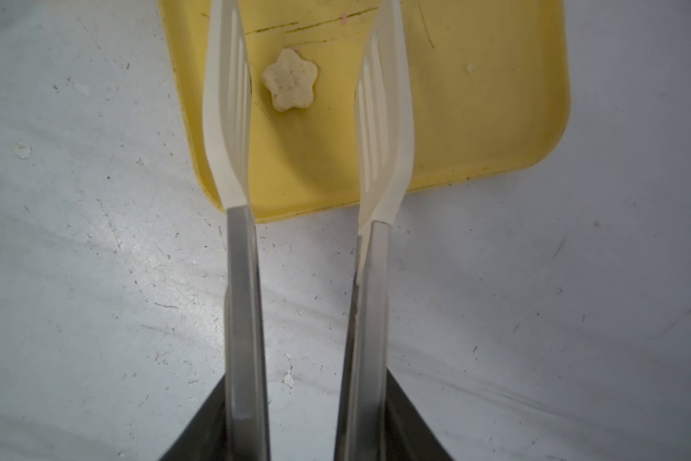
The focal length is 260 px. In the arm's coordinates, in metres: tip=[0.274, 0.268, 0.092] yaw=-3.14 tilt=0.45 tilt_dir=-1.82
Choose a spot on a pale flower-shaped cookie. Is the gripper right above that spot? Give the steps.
Pale flower-shaped cookie: at (290, 80)
Spot straight below the gripper: (295, 309)
Gap right in the picture ≈ -0.005 m
Gap up in the picture ≈ 0.125 m
Picture right, in the arm's axes = (cos(yaw), sin(yaw)) = (cos(-3.14), sin(-3.14)) = (-1.000, -0.002)
Picture up, in the arm's axes = (-sin(yaw), cos(yaw)) = (0.002, -1.000)
Move = gap right * picture right + gap up * picture up = -0.005 * (-1.000, -0.002) + 0.125 * (0.002, -1.000) = (0.005, -0.125) m
Target = tip + move = (0.274, 0.268) + (0.005, -0.125) = (0.279, 0.143) m
Length of the move = sqrt(0.005^2 + (-0.125)^2) = 0.125 m
Lined up (within 0.02 m)? 0.125 >= 0.02, so no
